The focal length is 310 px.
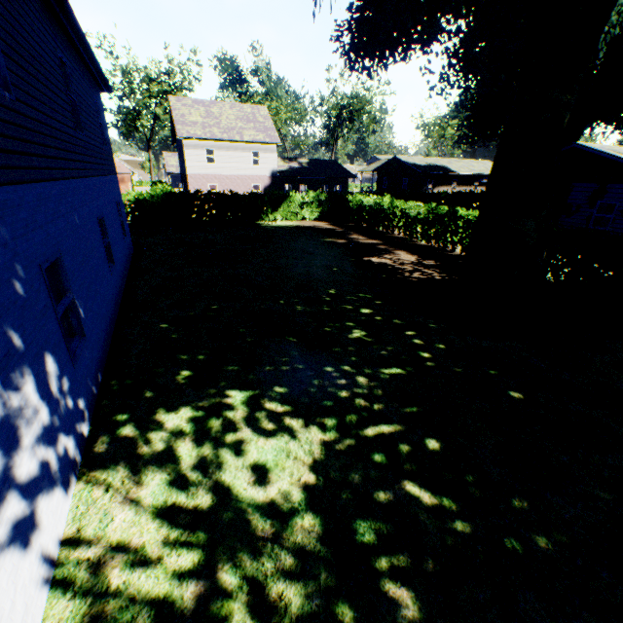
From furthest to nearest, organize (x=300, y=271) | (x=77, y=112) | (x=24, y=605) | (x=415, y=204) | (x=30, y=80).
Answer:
1. (x=415, y=204)
2. (x=300, y=271)
3. (x=77, y=112)
4. (x=30, y=80)
5. (x=24, y=605)

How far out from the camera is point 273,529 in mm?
3537

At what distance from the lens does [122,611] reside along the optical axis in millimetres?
2844

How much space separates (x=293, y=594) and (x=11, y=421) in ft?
10.1

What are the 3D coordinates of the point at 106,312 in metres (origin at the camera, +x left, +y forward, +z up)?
(4.85, 7.37, -0.03)

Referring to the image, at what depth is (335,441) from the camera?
4723mm

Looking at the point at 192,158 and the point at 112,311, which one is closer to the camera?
the point at 112,311

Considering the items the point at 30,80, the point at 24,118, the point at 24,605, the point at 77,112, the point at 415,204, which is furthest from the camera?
the point at 415,204

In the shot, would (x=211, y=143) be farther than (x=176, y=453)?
Yes

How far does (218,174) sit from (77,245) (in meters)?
32.8

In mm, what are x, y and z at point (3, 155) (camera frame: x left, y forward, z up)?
(3466, 3504, 1757)

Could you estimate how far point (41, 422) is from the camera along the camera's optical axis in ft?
11.0

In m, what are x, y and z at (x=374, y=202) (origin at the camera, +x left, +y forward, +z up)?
(-4.59, 22.75, 7.93)

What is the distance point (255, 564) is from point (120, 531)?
1.58m

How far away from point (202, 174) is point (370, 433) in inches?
1425

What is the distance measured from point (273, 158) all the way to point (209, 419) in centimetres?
3730

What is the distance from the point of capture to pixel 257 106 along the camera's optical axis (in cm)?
3831

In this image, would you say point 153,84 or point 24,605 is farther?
point 153,84

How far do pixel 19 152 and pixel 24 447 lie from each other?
360 cm

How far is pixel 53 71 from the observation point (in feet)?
20.2

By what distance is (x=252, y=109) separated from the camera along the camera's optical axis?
124 ft

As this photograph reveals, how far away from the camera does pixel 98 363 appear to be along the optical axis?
5.99 metres

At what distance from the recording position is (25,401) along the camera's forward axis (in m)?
3.12
